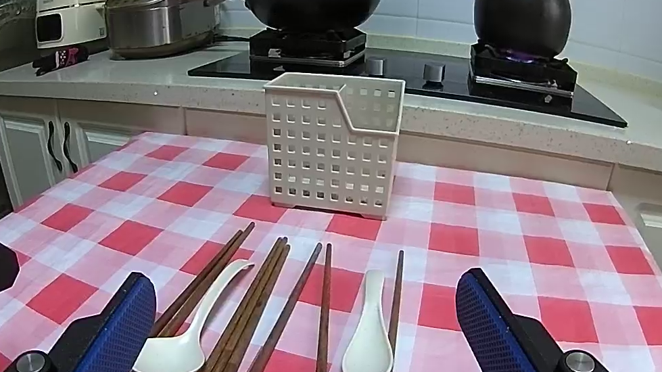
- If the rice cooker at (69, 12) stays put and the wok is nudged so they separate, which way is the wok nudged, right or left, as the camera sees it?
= right
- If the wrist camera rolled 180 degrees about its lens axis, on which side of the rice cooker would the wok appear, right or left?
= left
